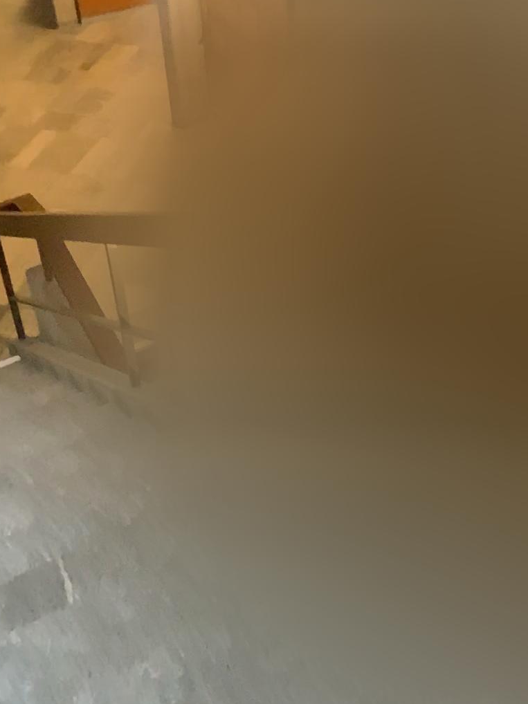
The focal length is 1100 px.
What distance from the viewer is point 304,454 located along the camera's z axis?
3.48 m

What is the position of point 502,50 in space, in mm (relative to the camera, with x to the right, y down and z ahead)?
(461, -585, 2145)

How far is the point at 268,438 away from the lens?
3673 mm

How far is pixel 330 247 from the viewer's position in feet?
8.20

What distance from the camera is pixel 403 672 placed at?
2.28 m

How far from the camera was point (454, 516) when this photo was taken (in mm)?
2624

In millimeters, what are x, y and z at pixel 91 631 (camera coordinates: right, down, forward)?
(-443, 719, 2821)

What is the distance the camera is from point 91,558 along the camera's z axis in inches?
129

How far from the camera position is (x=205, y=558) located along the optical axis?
120 inches

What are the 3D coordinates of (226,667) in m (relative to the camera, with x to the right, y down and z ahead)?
(-0.08, 0.72, 2.48)

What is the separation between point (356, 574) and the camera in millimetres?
2749

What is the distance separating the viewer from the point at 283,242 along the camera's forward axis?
2625mm
